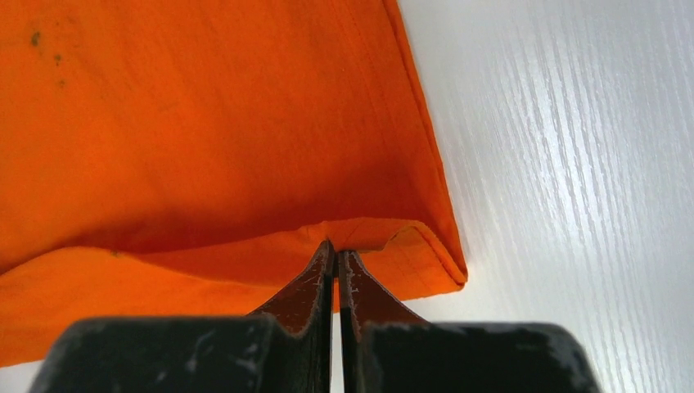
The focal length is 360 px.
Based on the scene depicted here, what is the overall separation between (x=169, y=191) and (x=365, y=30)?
137mm

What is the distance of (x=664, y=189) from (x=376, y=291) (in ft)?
0.479

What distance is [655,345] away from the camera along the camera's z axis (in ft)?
0.574

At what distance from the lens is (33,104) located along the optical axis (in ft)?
0.629

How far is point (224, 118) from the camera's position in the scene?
0.185 m

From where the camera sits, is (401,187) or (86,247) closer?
(401,187)

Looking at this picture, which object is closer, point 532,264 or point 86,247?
point 532,264

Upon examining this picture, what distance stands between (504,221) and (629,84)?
0.076 m

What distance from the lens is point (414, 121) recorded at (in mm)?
169

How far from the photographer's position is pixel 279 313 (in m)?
0.076

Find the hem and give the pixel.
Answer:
[360,233]

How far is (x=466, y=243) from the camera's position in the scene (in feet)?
0.608

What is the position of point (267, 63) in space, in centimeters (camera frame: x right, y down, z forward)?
(-4.0, -6.7, 17.4)

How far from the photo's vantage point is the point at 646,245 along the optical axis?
0.161 metres

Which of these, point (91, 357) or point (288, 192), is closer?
point (91, 357)

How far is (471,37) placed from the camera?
0.153 meters

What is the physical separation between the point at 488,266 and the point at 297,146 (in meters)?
0.118

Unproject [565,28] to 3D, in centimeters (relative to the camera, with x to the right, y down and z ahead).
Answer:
(8.9, -7.0, 14.3)
